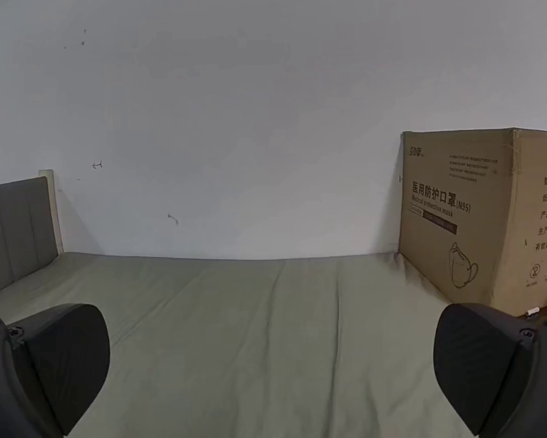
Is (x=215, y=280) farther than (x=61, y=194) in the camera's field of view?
No

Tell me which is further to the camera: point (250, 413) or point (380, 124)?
point (380, 124)

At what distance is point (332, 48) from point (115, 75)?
88.8 cm

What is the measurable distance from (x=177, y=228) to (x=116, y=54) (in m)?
0.771

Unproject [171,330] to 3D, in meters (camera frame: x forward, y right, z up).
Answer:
(0.680, -0.253, -0.287)

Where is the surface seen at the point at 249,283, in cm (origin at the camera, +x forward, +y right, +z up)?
(95.4, -7.8, -21.5)

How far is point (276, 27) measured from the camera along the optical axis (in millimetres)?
943

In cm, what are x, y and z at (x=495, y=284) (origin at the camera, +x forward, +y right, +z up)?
(57.3, 53.8, -18.2)

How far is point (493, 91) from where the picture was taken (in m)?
0.987

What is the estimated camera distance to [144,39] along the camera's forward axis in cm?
93.8

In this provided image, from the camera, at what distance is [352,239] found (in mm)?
1163

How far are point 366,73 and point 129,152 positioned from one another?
39.16 inches

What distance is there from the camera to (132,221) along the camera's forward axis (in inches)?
44.42

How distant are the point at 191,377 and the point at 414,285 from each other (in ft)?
2.327

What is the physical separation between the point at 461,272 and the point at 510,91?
0.970 m

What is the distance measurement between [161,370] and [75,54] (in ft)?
4.149

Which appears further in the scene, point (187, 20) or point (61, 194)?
point (61, 194)

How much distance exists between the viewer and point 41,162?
105.4cm

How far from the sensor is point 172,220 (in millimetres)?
1129

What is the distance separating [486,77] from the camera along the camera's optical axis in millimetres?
972

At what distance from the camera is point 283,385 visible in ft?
1.698
